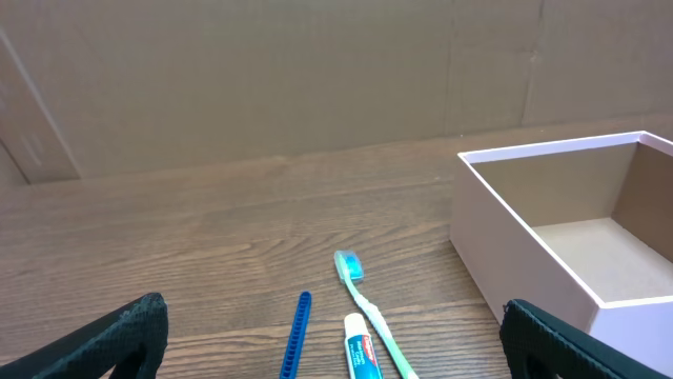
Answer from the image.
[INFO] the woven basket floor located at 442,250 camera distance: woven basket floor not visible
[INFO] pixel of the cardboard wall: 314,73
